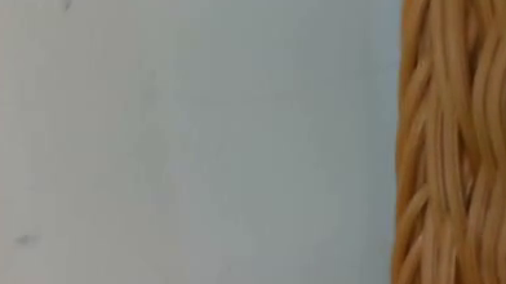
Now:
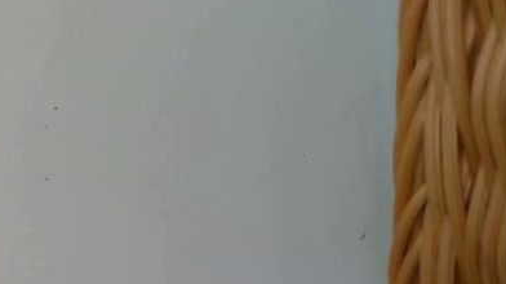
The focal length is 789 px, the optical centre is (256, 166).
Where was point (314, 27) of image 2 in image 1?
out of view
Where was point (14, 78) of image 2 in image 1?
out of view
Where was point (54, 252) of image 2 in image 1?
out of view
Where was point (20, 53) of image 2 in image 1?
out of view
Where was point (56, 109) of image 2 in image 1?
out of view
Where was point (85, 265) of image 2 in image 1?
out of view
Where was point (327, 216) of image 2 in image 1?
out of view
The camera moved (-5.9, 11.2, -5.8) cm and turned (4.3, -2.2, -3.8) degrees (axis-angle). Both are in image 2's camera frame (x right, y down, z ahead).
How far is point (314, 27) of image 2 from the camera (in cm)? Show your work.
Match in image 1: out of view, so can't triangulate
Depth by eye ≈ 30.0 cm
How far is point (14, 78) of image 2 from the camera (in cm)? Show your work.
Match in image 1: out of view, so can't triangulate
Depth by eye ≈ 23.9 cm
